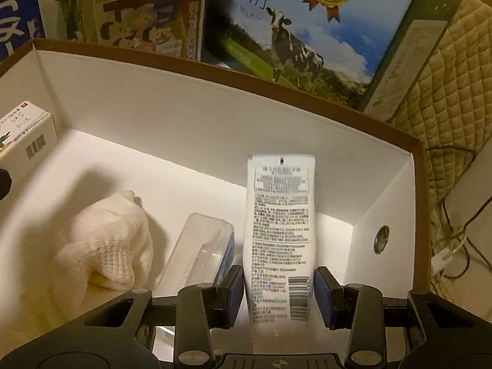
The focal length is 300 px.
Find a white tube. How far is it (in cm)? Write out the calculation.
Position in the image: (279, 242)
Edge pixels: (243, 254), (315, 254)
Apparent size = 315 - 243 = 72 px
True size: about 3.7 cm
Distance from the camera = focal length * true size / apparent size = 300 * 3.7 / 72 = 15.4 cm
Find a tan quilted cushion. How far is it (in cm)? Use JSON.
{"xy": [471, 80], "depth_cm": 43.0}
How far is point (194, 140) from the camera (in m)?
0.23
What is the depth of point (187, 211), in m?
0.24
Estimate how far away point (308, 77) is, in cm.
27.1
